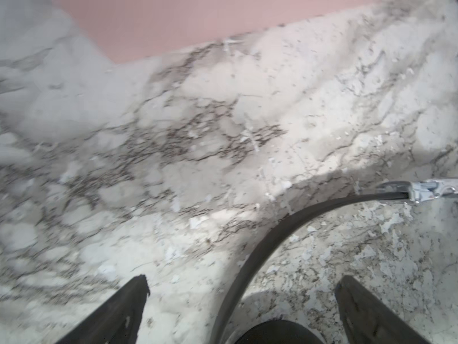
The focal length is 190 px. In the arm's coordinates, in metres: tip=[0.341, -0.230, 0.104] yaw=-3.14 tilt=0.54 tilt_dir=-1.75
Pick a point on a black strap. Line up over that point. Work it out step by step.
Black strap: pixel (296, 220)
Spot straight below the gripper: (227, 237)
Error right in the image ≈ 0.068 m
Error up in the image ≈ 0.015 m
Image right, in the arm's axes = (cos(yaw), sin(yaw)) = (cos(-3.14), sin(-3.14)) = (-1.000, -0.002)
Image up, in the arm's axes = (-sin(yaw), cos(yaw)) = (0.002, -1.000)
Move = error right × image right + error up × image up = 0.068 × (-1.000, -0.002) + 0.015 × (0.002, -1.000) = (-0.068, -0.015) m
Target = tip + move = (0.341, -0.230) + (-0.068, -0.015) = (0.273, -0.245) m
Distance to move = √((-0.068)² + (-0.015)²) = 0.070 m
Already lined up (within 0.02 m)? 0.070 ≥ 0.02, so no
